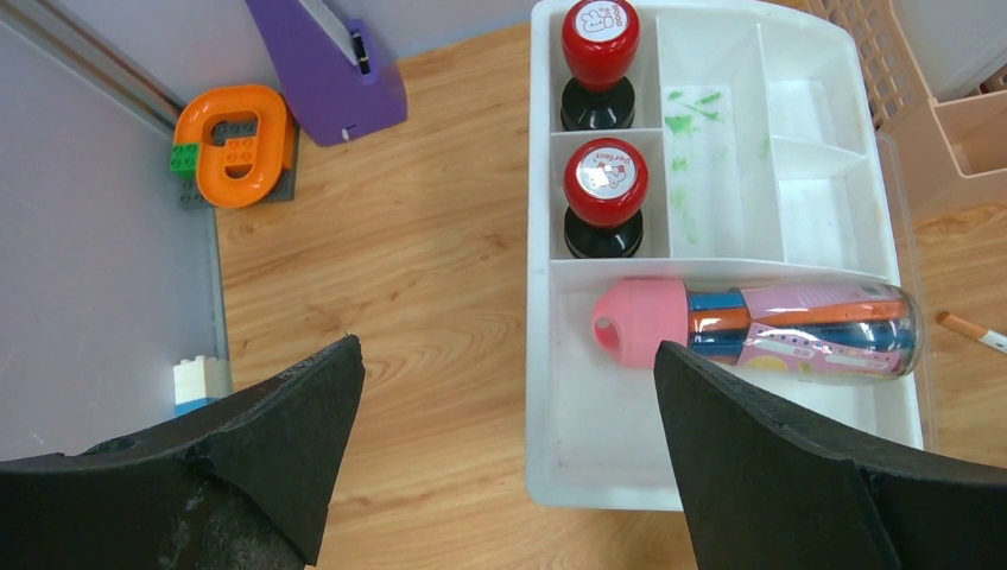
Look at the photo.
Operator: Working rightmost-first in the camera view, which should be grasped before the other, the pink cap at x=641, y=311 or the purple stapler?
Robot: the pink cap
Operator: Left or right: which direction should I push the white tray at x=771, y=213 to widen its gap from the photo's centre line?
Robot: right
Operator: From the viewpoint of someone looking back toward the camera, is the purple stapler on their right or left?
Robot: right
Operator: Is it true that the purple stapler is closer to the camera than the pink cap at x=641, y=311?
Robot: no
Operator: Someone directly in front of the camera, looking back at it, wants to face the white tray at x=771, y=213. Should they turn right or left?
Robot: left
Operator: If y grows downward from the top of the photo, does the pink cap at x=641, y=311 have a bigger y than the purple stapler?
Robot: yes
